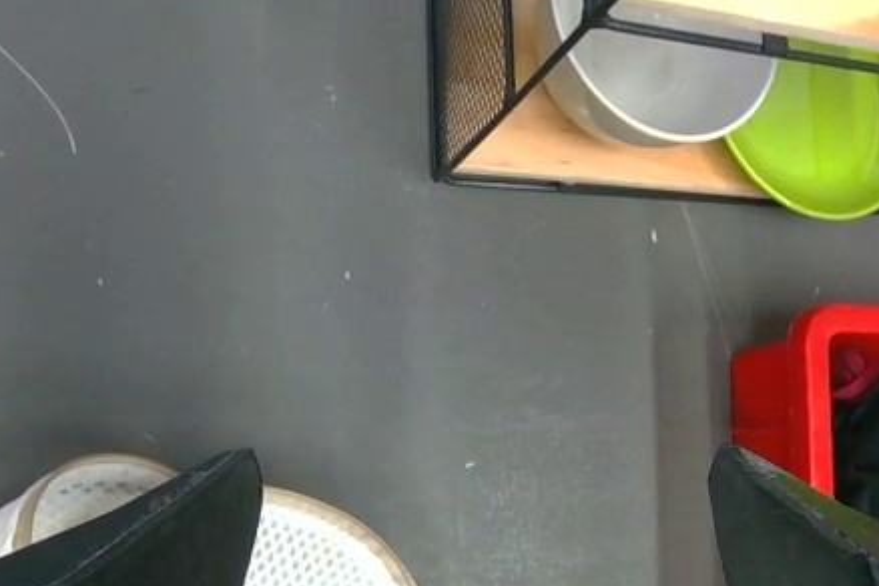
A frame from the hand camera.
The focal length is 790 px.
[request] What's the left-right separation from the fingertips to the green plate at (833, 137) in centimetres? Positive means right.
[reply] +20.3
[request] Along the approach direction, how far is the white bowl at (641, 91) past the fingertips in centimetres?
[reply] 27.7
[request] Side of the white bowl at (641, 91) with respect to the end effector: left or right?
[reply] right
[request] Looking down the gripper's axis, how far ahead of the tips is the green plate in centimetres?
[reply] 31.3
